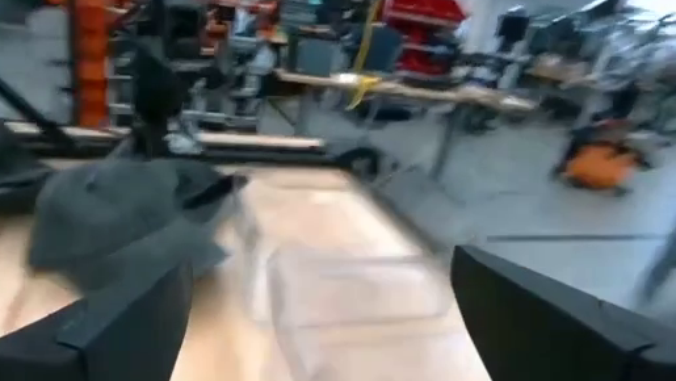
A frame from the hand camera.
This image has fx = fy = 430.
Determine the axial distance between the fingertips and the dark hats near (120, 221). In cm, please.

Estimated 29.3 cm.

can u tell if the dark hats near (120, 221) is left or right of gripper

left

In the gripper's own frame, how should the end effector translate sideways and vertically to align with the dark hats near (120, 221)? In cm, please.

Go 17.1 cm to the left and 12.3 cm down.

